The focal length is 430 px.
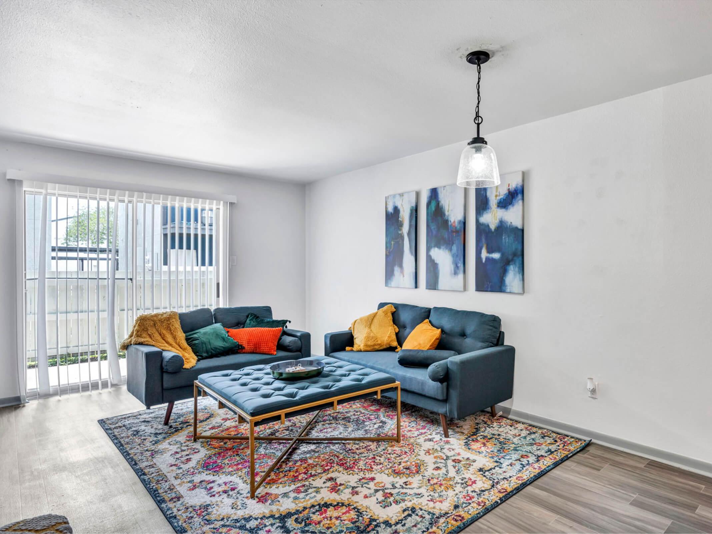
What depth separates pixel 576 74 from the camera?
267 centimetres

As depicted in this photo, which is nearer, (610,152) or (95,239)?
(610,152)

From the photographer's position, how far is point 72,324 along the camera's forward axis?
438cm

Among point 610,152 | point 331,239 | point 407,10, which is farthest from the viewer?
point 331,239

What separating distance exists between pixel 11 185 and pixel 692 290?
5.67 metres

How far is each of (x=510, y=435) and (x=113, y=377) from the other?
13.1ft

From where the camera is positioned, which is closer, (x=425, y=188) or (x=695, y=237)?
(x=695, y=237)

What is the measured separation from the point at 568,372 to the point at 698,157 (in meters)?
1.71

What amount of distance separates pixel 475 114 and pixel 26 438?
4.22 m

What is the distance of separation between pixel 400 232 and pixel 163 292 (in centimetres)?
279

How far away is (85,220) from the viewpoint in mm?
4475

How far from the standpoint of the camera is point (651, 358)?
2.89m

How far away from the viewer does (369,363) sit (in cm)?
383

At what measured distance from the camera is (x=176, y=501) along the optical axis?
2339 millimetres

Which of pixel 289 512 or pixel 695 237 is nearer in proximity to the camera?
pixel 289 512

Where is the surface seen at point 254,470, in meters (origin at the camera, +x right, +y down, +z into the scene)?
(-0.56, 1.12, 2.37)

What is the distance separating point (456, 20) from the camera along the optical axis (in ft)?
6.87

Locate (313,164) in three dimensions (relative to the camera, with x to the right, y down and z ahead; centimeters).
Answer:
(-49, -120, 503)

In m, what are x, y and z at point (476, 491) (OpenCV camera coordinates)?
(0.68, 1.27, 2.43)

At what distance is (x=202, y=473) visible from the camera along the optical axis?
8.70 ft

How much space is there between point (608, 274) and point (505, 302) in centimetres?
85

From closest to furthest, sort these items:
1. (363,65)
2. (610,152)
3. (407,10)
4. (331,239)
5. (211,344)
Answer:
1. (407,10)
2. (363,65)
3. (610,152)
4. (211,344)
5. (331,239)

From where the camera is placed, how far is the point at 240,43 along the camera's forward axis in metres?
2.31
